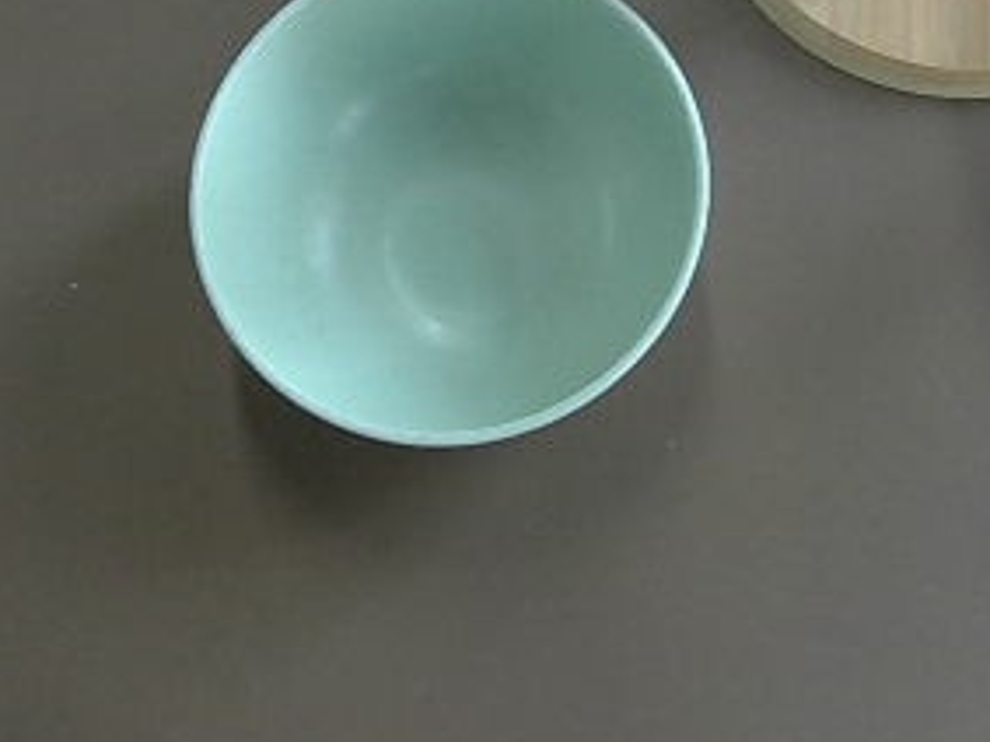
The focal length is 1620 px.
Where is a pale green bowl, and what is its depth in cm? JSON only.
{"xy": [449, 173], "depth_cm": 46.2}
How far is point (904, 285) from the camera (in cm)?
45.1
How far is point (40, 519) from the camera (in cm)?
45.8
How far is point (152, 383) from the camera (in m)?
0.466
